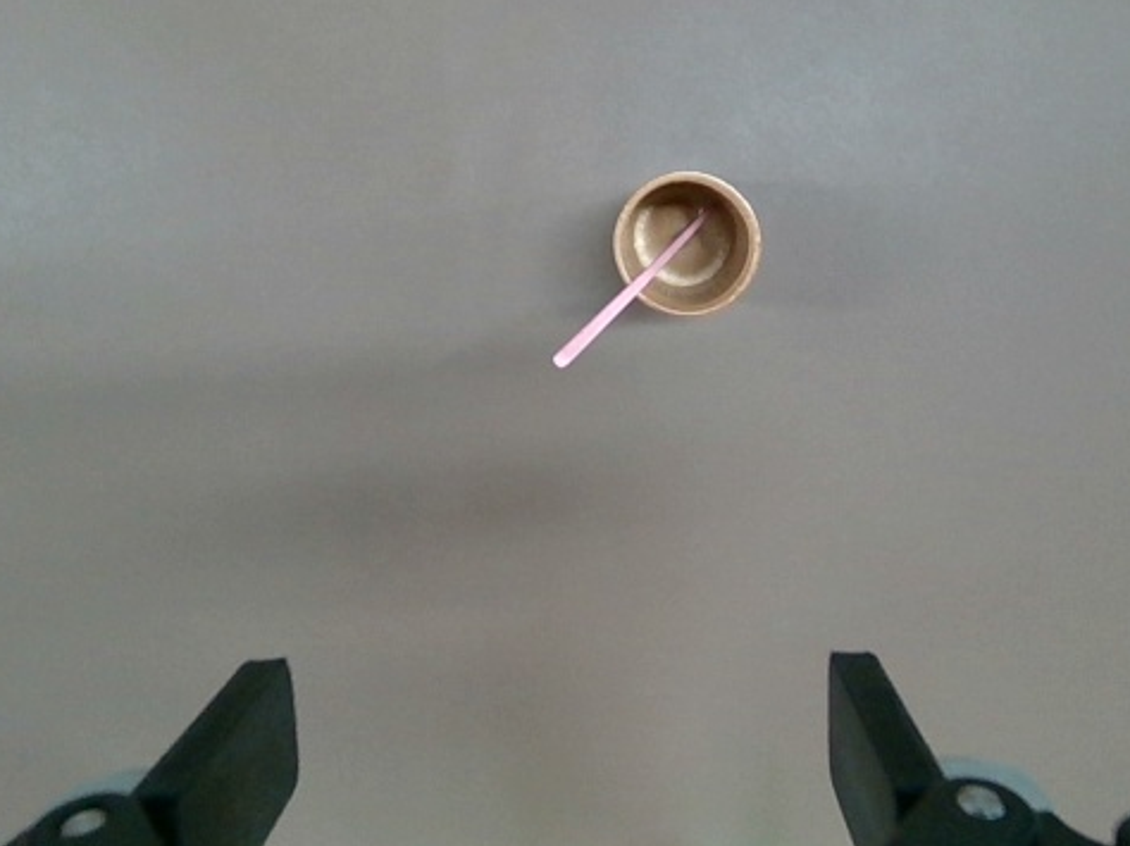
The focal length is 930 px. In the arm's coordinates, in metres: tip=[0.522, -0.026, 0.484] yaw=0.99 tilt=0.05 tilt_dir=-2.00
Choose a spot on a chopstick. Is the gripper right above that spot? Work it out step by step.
Chopstick: at (623, 306)
Going straight down, the gripper lands at: (638, 336)
Error right in the image: about -0.008 m
Error up in the image: about 0.026 m
Image right, in the arm's axes = (cos(yaw), sin(yaw)) = (cos(0.99), sin(0.99)) = (0.549, 0.836)
Image up, in the arm's axes = (-sin(yaw), cos(yaw)) = (-0.836, 0.549)
Move = error right * image right + error up * image up = -0.008 * (0.549, 0.836) + 0.026 * (-0.836, 0.549) = (-0.026, 0.008) m
Target = tip + move = (0.522, -0.026) + (-0.026, 0.008) = (0.496, -0.018) m
Length of the move = sqrt((-0.026)^2 + 0.008^2) = 0.027 m
Lined up (within 0.02 m)? 0.027 >= 0.02, so no
